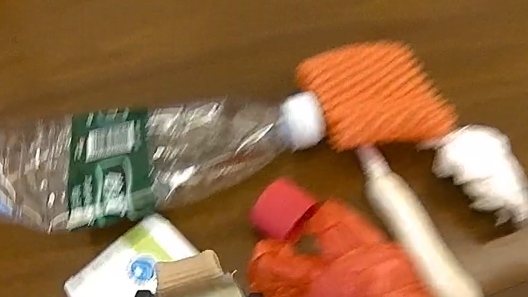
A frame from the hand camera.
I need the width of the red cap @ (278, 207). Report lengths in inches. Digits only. 1.4
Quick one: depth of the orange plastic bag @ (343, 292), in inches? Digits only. 9.0
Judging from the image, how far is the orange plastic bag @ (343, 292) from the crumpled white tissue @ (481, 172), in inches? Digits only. 5.1
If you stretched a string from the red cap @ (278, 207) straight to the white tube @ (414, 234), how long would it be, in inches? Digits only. 3.4
